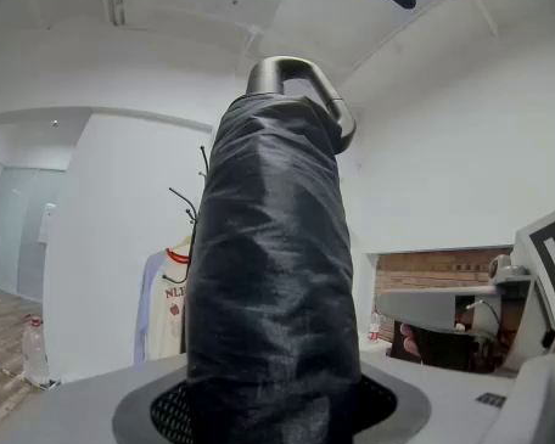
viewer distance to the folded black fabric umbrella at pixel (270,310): 0.055 meters
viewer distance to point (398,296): 0.130 meters
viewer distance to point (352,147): 2.089 meters
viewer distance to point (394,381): 0.049 meters
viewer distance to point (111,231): 1.014 meters
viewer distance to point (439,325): 0.088 meters
